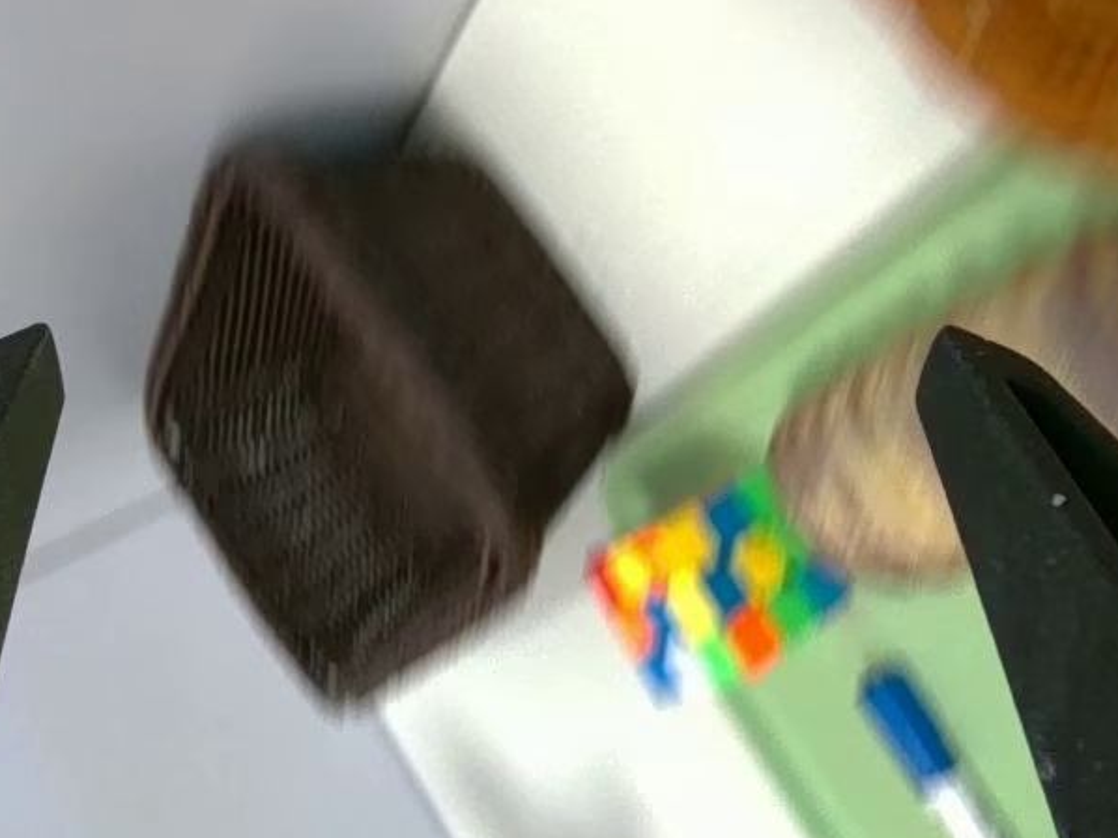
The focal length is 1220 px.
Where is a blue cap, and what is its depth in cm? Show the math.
Position in the image: (887, 693)
Endpoints: (871, 669), (938, 777)
Size in pixels = √((938 - 871)² + (777 - 669)²) = 127 px
Physical size ≈ 4.0 cm
Depth = focal length × physical size / size in pixels = 1220 × 4.0 / 127 = 38.4 cm
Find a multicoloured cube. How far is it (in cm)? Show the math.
Position in the image: (713, 584)
Endpoints: (676, 509), (766, 671)
Size in pixels = √((766 - 676)² + (671 - 509)²) = 185 px
Physical size ≈ 5.9 cm
Depth = focal length × physical size / size in pixels = 1220 × 5.9 / 185 = 38.9 cm
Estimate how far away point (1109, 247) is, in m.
0.263
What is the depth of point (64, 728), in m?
0.811
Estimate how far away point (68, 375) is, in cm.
59.2
